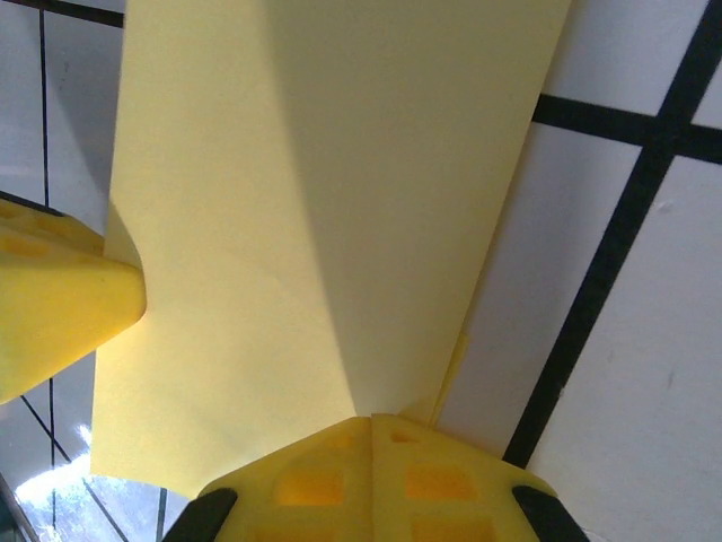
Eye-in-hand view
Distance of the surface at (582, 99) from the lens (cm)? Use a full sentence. Relative to the camera, the surface at (582, 99) sits at a depth of 6.2cm.
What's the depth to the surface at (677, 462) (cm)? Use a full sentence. The range from the camera to the surface at (677, 462) is 6.2cm.
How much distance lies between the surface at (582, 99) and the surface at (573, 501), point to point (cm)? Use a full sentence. A string stretched from the surface at (582, 99) to the surface at (573, 501) would measure 6.2cm.
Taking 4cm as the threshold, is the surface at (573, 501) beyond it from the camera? yep
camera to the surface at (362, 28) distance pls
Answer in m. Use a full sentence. The depth of the surface at (362, 28) is 0.080m.
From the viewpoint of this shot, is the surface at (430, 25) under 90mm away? yep
